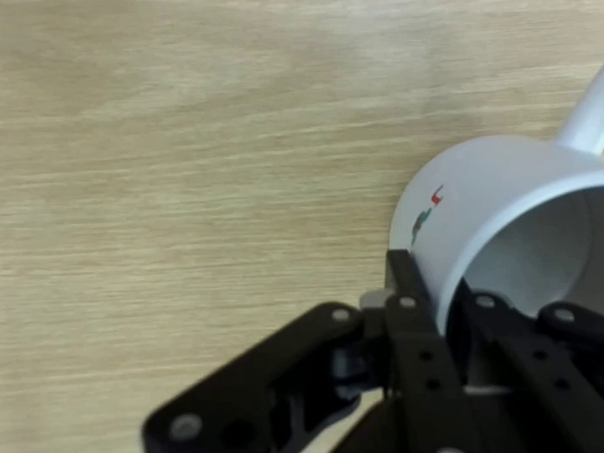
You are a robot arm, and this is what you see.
the surface at (196, 235) distance to camera: 0.240 meters
d(the surface at (518, 45), the mug seen at (498, 166)): 0.091 meters
Euclidean distance the surface at (385, 389) to the surface at (21, 420): 0.242 meters
